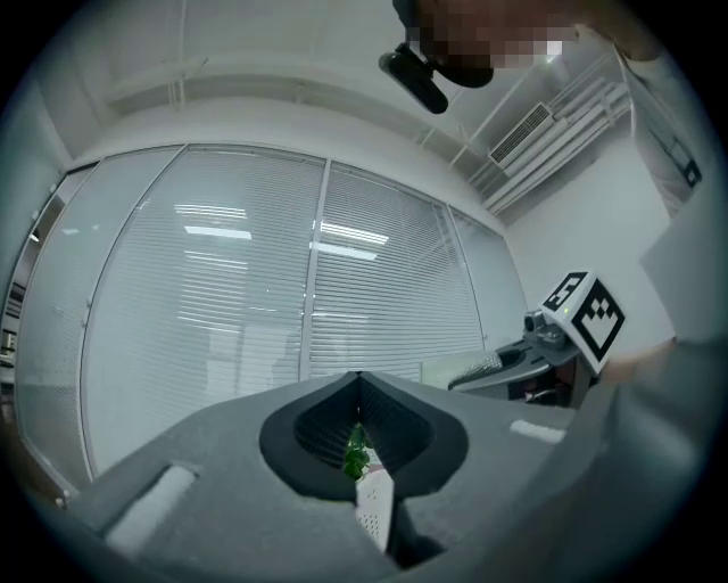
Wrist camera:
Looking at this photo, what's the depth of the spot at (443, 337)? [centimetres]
87.7 centimeters
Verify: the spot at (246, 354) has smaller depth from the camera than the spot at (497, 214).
Yes
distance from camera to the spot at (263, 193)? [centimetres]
76.8 centimeters
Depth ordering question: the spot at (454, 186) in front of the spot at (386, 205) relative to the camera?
No
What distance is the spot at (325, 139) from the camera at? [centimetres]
114.4 centimeters
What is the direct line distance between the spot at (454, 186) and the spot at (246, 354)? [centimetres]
240.5 centimeters
